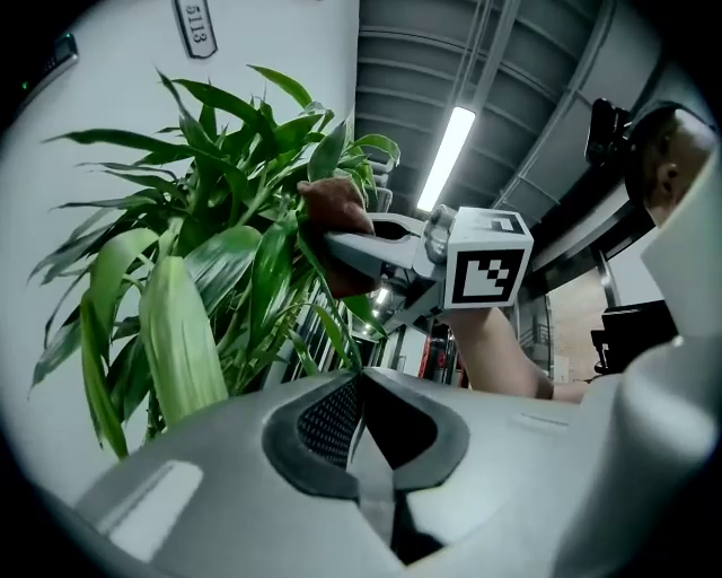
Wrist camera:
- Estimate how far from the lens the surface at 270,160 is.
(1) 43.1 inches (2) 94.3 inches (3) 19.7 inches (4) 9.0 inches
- 4
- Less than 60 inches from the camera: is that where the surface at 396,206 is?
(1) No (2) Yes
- 1
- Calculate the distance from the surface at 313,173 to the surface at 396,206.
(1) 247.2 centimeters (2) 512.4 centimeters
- 1
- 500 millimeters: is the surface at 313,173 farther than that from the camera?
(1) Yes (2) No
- 2
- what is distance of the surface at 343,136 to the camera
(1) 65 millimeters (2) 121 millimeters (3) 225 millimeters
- 3
